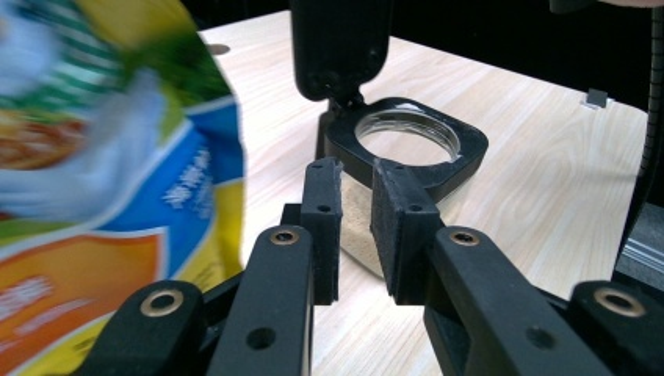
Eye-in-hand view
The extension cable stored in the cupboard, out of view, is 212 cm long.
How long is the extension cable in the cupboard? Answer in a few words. 212 cm
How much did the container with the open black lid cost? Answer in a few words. Can't tell from the photo.
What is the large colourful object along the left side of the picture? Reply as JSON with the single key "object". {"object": "printed food bag"}
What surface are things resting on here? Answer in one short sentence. They are on a light wood-grain tabletop.
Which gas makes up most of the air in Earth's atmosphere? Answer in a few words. Nitrogen
what depth is the pouch located at <94, 149> at approx. 2.7 inches
